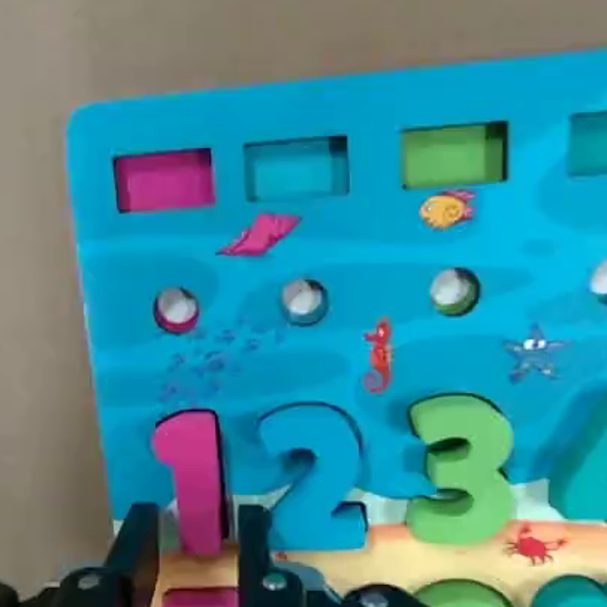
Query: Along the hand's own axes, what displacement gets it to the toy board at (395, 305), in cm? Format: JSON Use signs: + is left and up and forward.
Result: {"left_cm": -4.8, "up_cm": 6.2, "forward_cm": -0.9}
